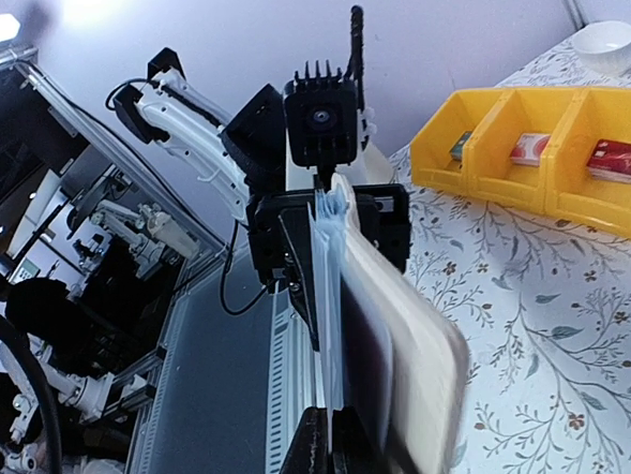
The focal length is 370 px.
Need depth of pixel (392, 250) from the camera. Round it. Tell me briefly.
24 cm from the camera.
Next: pixel (229, 159) or pixel (19, 283), which is closer to the camera? Tell me briefly.
Pixel (229, 159).
Which is closest to the camera between pixel (186, 411) and pixel (71, 271)? Tell me briefly.
Closer: pixel (186, 411)
At what distance from the camera does pixel (75, 402) appear? Round it. Tell me briefly.
The depth is 81 cm.
Determine whether pixel (312, 98) is located at a distance greater than 30 cm from the camera. Return a boolean.
False
What distance separates pixel (19, 283) from pixel (392, 250)? Round it. Tell me briefly.
Around 299 cm.
How far is pixel (229, 159) from pixel (75, 402)? Round it. Tell me briefly.
The distance is about 93 cm.
